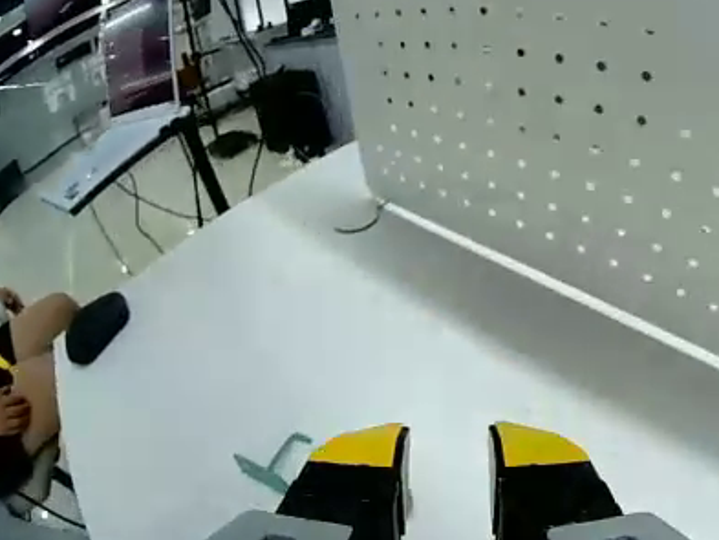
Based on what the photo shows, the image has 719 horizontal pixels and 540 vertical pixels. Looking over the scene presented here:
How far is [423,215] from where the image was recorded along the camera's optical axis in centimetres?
36.5

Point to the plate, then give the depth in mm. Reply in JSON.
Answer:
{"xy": [681, 103], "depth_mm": 127}

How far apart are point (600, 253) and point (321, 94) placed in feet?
7.912

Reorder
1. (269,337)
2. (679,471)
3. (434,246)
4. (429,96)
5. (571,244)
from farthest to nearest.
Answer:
1. (434,246)
2. (269,337)
3. (429,96)
4. (571,244)
5. (679,471)

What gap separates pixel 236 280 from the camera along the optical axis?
1.246 ft

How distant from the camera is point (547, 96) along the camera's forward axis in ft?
0.626

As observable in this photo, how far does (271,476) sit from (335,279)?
0.187m

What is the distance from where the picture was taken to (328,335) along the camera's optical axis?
300 mm

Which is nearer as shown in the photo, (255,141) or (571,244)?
(571,244)

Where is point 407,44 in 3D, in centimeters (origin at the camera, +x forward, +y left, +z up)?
(25.5, -2.8, 16.9)

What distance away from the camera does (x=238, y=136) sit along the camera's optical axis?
297.7 cm

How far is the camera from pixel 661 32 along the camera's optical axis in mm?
114

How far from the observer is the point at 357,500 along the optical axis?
6.8 centimetres

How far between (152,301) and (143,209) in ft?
8.843

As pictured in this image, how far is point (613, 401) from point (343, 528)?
0.216m

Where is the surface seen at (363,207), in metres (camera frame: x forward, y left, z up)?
(0.426, -0.003, 0.069)

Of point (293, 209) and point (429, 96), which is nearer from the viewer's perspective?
point (429, 96)

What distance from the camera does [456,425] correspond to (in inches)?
8.67
